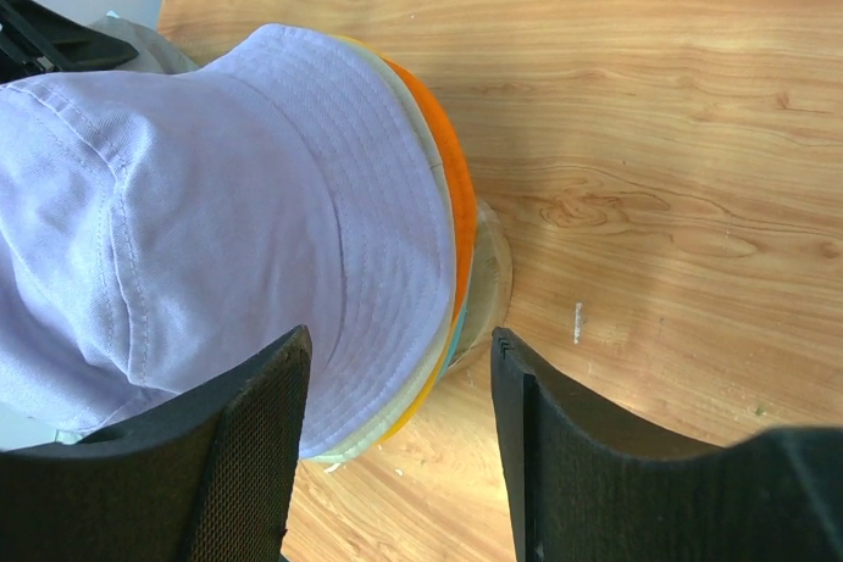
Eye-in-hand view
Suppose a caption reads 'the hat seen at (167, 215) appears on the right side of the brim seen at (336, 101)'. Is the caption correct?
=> No
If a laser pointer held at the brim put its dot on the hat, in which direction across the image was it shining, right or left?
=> Left
